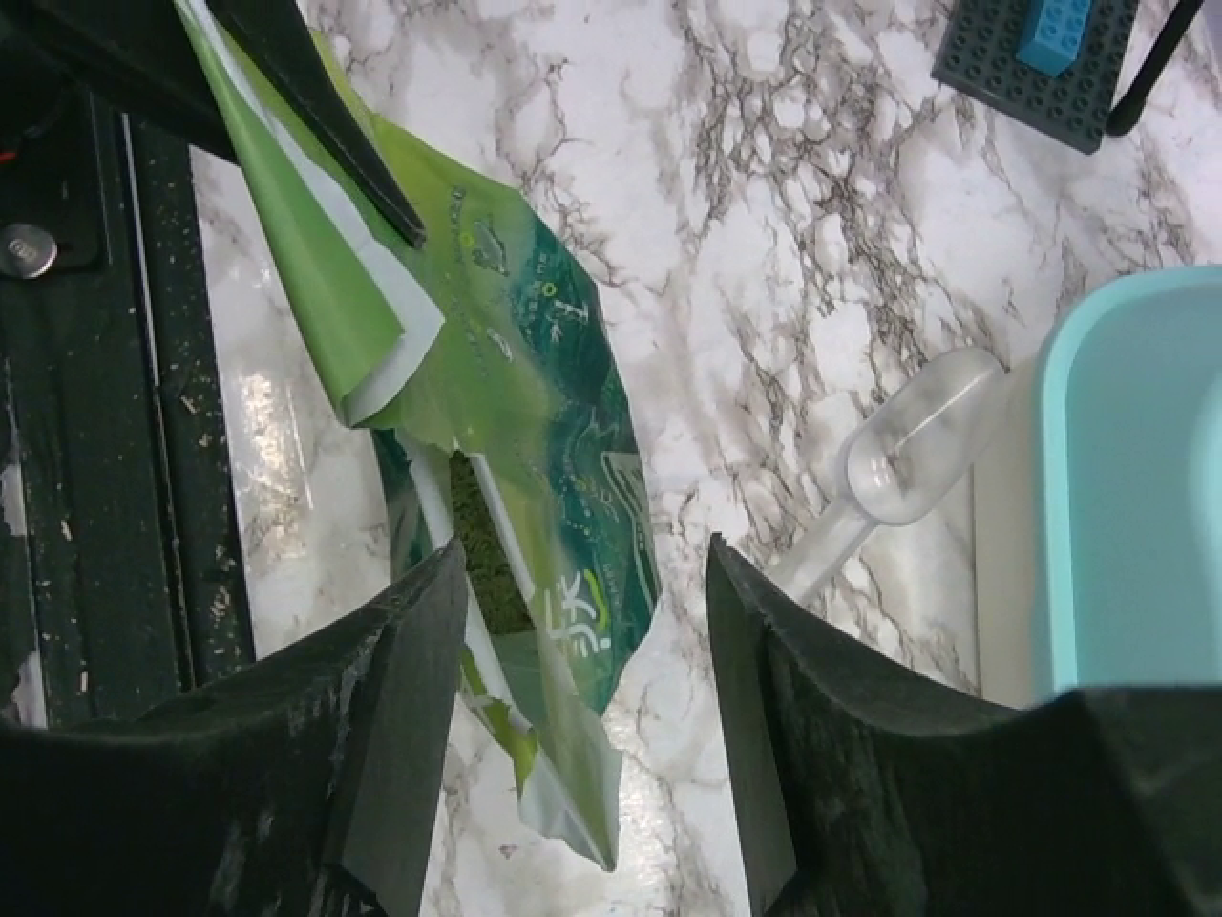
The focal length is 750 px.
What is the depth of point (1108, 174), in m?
0.516
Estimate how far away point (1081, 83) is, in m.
0.509
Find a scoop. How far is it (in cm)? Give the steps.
Pixel: (913, 447)
Edge pixels: (850, 436), (927, 513)
Size in the image = √((927 - 850)² + (513 - 436)²) = 109 px
Physical size ≈ 6.1 cm
Depth = focal length · physical size / size in the image = 750 · 6.1 / 109 = 42.0 cm
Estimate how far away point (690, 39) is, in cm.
47.5
